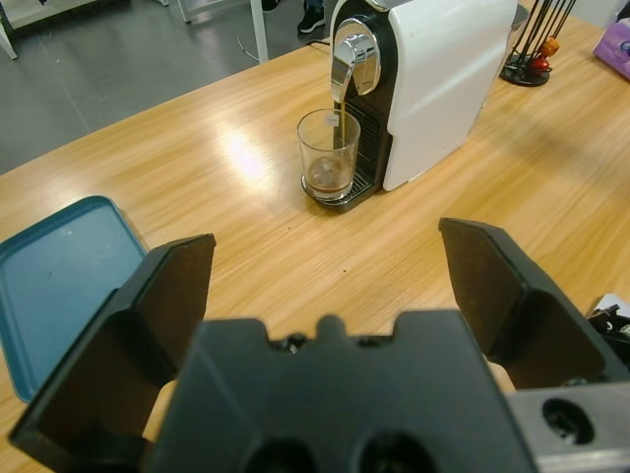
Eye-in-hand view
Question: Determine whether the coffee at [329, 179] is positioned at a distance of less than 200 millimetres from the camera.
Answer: no

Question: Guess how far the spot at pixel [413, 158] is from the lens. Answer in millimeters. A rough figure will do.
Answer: about 390 millimetres

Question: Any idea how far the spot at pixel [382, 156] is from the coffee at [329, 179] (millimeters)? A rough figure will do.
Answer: about 73 millimetres

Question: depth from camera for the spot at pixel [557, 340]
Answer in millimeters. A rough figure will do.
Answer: about 68 millimetres

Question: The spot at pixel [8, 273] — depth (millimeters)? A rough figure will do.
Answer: about 359 millimetres

